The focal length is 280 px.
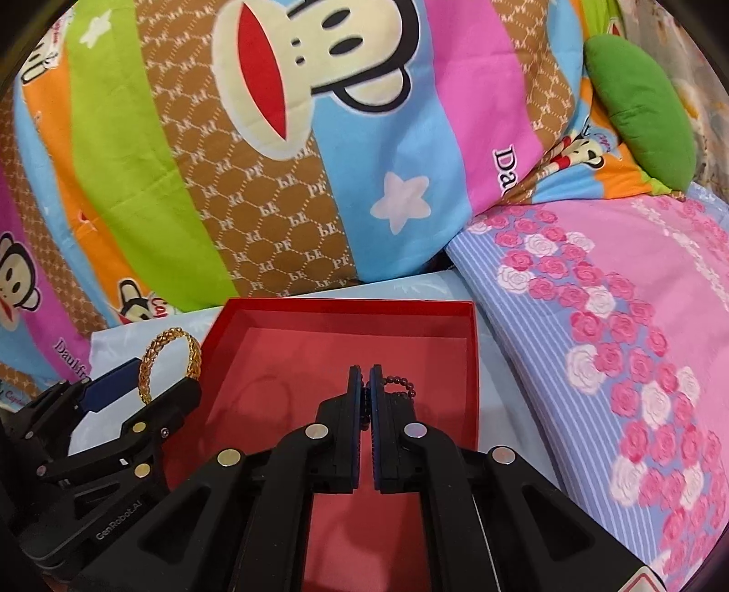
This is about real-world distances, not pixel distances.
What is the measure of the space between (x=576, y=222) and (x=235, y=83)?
15.48 inches

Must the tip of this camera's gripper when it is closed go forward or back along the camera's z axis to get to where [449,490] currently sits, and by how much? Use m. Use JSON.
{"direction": "back", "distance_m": 0.077}

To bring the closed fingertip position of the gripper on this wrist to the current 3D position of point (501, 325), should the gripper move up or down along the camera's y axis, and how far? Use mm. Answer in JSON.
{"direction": "up", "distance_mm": 21}

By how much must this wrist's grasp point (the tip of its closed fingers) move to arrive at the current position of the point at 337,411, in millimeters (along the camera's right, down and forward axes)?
(-11, -2, -40)

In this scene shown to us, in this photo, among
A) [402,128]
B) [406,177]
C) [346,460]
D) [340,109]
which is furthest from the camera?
[406,177]

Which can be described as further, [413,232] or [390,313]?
[413,232]

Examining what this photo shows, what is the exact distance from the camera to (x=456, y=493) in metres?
0.051

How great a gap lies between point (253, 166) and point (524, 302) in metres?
0.268

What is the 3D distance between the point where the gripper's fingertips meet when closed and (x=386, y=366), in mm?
116

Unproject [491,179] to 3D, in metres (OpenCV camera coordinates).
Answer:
(0.137, -0.138, 0.264)

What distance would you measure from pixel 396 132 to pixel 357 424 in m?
0.241

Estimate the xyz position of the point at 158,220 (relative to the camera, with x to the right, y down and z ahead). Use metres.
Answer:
(-0.234, -0.097, 0.245)

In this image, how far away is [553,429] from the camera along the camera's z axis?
0.148 meters

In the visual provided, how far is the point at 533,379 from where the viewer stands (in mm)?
174

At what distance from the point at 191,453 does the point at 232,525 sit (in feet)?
0.752

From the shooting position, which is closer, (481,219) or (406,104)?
(406,104)

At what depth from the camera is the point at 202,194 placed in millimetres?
234

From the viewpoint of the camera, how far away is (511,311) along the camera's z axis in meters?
0.211

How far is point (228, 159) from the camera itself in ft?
0.702

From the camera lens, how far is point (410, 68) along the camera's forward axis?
0.184m

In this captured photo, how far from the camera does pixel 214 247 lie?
0.897ft

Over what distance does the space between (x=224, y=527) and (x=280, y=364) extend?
229 millimetres

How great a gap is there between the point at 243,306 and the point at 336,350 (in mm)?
111

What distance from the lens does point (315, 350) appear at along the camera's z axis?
0.883ft

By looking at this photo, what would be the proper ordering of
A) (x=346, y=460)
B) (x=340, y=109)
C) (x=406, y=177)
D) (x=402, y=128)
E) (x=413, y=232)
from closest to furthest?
(x=346, y=460) → (x=340, y=109) → (x=402, y=128) → (x=406, y=177) → (x=413, y=232)

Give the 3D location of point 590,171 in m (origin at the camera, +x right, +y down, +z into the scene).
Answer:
(0.328, -0.197, 0.278)
